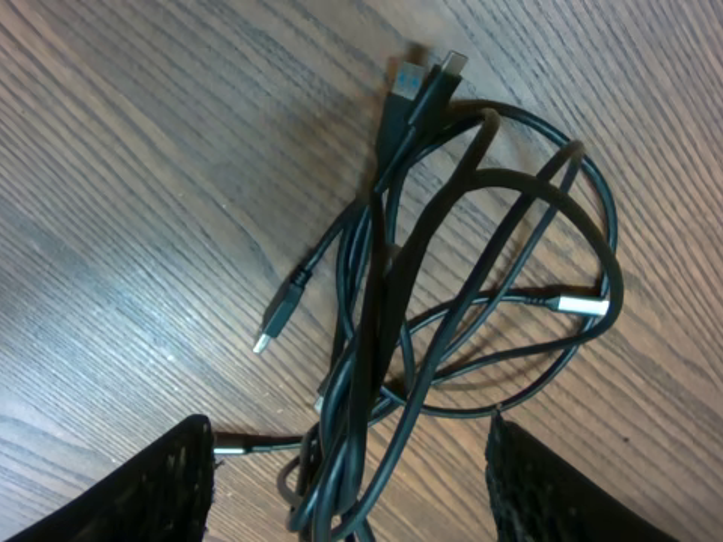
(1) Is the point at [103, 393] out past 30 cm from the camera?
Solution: No.
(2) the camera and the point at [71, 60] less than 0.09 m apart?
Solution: No.
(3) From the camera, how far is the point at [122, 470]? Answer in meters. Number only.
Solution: 0.070
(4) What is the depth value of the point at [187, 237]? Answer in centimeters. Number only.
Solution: 22.6
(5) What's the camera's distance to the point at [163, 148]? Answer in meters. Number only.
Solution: 0.210
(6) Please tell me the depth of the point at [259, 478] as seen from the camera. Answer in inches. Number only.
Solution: 11.2
